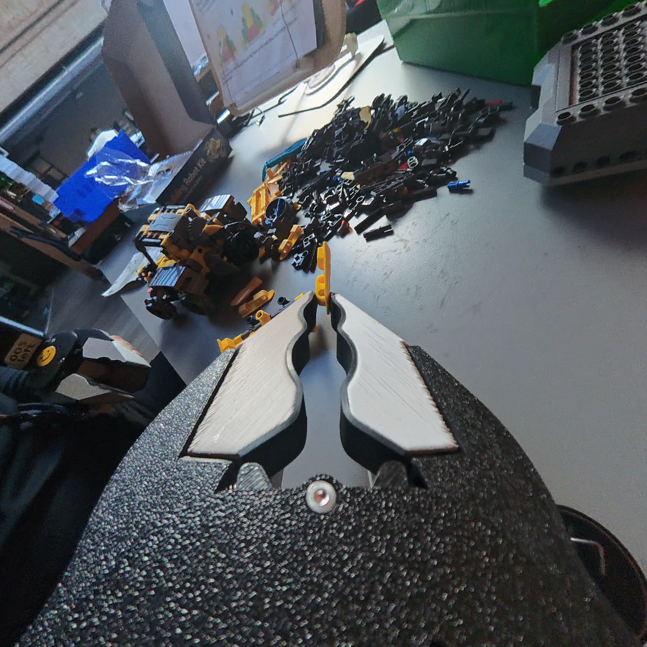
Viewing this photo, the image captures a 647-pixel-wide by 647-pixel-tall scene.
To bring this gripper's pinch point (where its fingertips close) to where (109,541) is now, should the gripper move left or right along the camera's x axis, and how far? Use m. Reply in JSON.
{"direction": "left", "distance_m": 0.038}

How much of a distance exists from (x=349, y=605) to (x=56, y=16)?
25.405 ft

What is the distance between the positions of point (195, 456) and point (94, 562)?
0.021 m

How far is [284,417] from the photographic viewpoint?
0.071 m

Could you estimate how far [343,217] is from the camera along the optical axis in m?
0.254

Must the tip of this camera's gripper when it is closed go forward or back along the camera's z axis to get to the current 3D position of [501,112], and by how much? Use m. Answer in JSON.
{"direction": "forward", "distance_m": 0.067}

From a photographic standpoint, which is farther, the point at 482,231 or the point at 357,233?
the point at 357,233

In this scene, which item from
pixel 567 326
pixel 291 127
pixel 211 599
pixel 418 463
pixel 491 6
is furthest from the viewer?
pixel 291 127

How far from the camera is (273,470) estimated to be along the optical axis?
0.072 metres

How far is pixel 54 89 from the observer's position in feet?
14.892

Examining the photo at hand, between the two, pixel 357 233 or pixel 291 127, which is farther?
pixel 291 127

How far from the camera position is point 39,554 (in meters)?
0.238

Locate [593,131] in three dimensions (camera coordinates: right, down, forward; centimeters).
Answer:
(12.5, -8.9, 12.6)

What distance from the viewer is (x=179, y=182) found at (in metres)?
0.584

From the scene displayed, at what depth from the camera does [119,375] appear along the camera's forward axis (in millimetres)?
368

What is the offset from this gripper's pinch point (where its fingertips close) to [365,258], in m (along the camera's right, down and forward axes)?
(0.034, -0.038, 0.065)

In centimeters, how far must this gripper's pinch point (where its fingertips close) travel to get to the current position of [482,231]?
11.2

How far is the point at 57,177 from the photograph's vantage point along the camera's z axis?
196.02 inches

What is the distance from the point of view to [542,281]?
0.451 ft

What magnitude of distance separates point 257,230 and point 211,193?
0.378m

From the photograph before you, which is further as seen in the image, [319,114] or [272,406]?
[319,114]

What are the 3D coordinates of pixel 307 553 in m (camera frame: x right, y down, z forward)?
(-0.003, 0.038, 0.044)

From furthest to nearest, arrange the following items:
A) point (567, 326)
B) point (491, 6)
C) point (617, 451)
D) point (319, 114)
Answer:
point (319, 114)
point (491, 6)
point (567, 326)
point (617, 451)

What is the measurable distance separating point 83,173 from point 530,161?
42.97 inches

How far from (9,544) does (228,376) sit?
32.2cm

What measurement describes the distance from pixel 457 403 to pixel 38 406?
0.486m

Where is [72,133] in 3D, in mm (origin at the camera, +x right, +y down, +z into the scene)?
(-4480, -3385, 4848)
